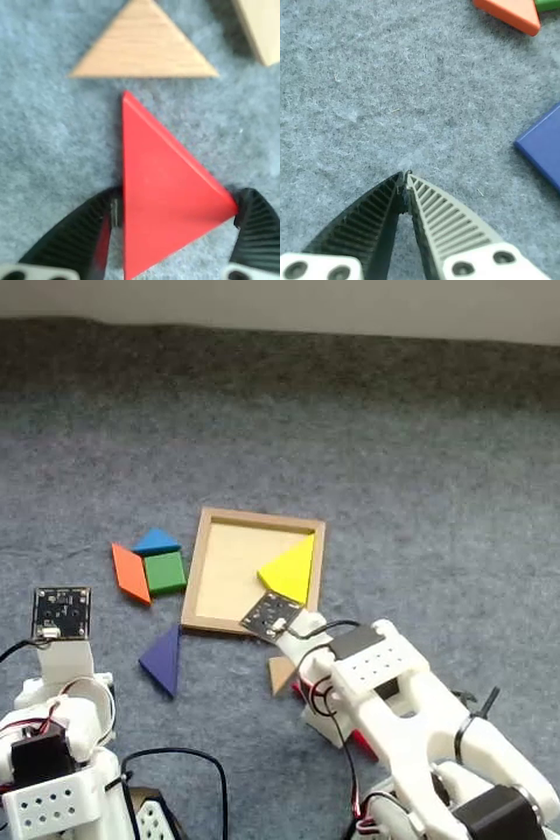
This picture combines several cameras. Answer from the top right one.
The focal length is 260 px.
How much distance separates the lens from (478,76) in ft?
0.433

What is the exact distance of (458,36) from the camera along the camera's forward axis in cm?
13.4

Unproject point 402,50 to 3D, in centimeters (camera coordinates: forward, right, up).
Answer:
(13.7, -0.9, 4.6)

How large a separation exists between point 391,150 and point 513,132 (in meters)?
0.061

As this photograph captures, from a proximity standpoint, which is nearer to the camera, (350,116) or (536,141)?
(536,141)

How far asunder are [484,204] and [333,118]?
89 millimetres

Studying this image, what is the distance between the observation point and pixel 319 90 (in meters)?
0.141

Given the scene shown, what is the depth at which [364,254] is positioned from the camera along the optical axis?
0.269 feet

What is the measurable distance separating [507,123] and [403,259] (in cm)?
8.4

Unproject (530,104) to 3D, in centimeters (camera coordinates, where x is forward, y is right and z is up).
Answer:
(12.8, 5.3, 1.7)

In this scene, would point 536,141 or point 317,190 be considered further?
point 317,190

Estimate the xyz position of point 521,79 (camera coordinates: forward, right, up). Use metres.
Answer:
(0.129, 0.050, 0.030)

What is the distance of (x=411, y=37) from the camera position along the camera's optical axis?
0.449 ft

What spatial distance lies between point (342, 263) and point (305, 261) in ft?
0.033

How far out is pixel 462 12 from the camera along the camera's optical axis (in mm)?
135

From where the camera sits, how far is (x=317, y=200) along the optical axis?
5.45 inches

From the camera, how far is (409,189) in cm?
11.5

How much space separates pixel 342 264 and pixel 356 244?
0.050 ft

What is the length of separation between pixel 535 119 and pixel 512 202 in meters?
0.041

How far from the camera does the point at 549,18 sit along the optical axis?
12.9 cm
